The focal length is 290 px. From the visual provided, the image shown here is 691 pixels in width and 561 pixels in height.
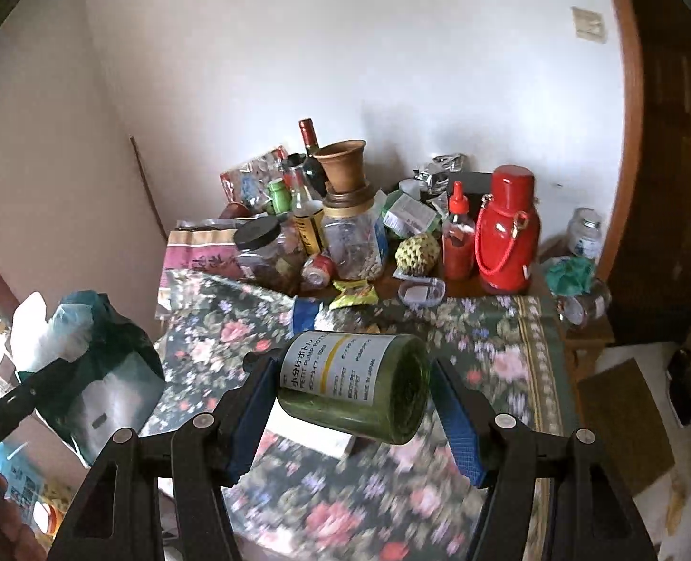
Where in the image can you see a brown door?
(677,166)

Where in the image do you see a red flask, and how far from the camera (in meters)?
(507, 232), 0.367 meters

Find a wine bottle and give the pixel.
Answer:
[311,152]

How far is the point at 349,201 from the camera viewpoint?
1.521ft

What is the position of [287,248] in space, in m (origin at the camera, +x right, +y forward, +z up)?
(-0.110, 0.551, 0.062)

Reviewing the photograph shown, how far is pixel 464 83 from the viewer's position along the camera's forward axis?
51.6cm

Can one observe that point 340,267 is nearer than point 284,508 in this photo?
No

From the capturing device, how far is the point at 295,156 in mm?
507

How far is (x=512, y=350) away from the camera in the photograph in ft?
1.166

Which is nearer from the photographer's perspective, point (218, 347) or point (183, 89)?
point (218, 347)

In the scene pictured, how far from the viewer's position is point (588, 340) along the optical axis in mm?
577

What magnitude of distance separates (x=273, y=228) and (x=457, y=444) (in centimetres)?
46.2

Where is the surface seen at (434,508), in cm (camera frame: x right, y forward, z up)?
(9.4, 23.2, -24.1)

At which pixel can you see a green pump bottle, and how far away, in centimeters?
[359, 394], 9.1 centimeters

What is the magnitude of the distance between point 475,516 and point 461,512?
1.7 cm

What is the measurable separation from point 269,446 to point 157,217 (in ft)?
3.286

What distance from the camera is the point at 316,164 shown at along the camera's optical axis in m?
0.551

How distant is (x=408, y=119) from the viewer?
24.07 inches

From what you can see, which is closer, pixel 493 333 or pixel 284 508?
pixel 284 508

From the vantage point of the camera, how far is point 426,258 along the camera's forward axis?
0.489 m

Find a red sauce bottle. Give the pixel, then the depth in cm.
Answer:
[456, 232], 45.0 cm

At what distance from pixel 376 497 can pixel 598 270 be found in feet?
3.040

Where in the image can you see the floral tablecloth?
(454, 356)
